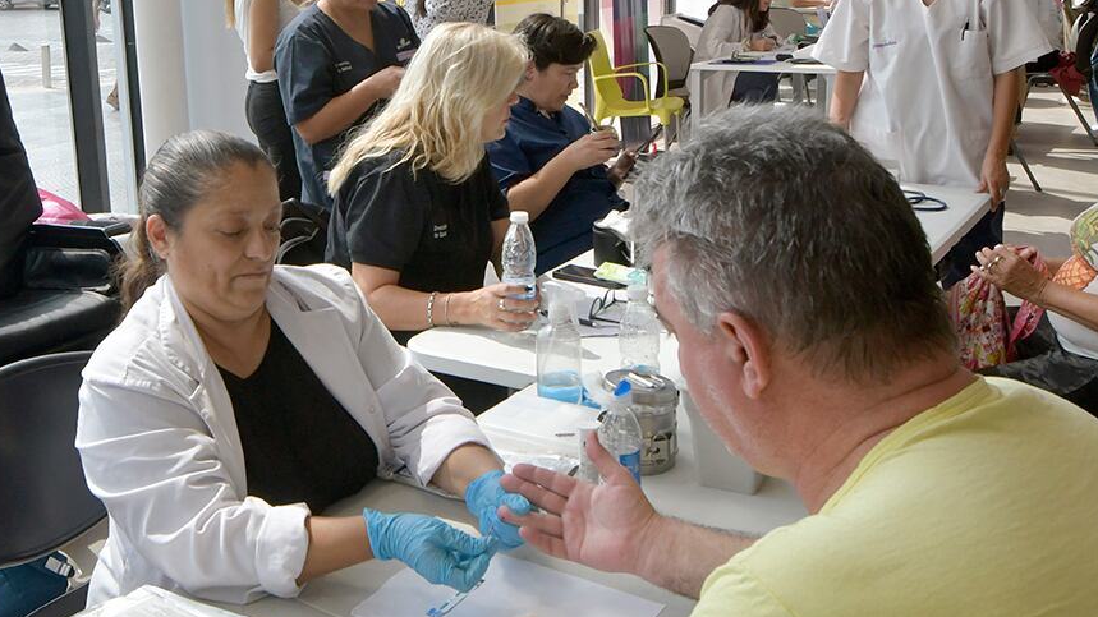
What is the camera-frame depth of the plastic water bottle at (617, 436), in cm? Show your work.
Edges: (616, 383), (638, 480)
Physical span across the line of sight ≈ 14.9 cm
Span in pixels = √((638 - 616)² + (480 - 383)²) = 99 px
Focal length ≈ 1160 px
Distance from the camera = focal length · physical span / span in pixels = 1160 · 14.9 / 99 = 174.6 cm
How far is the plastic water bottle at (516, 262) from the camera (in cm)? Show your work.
Edges: (516, 210), (519, 300)
Physical span across the line of sight ≈ 20.8 cm
Span in pixels = √((519 - 516)² + (300 - 210)²) = 90 px
Distance from the camera = focal length · physical span / span in pixels = 1160 · 20.8 / 90 = 268.1 cm
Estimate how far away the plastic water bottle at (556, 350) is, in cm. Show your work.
Edges: (557, 287), (560, 401)
Physical span across the line of sight ≈ 21.1 cm
Span in pixels = √((560 - 557)² + (401 - 287)²) = 114 px
Distance from the camera = focal length · physical span / span in pixels = 1160 · 21.1 / 114 = 214.7 cm
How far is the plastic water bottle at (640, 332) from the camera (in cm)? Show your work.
Edges: (636, 280), (633, 369)
Physical span across the line of sight ≈ 16.8 cm
Span in pixels = √((636 - 633)² + (369 - 280)²) = 89 px
Distance from the camera = focal length · physical span / span in pixels = 1160 · 16.8 / 89 = 219.0 cm
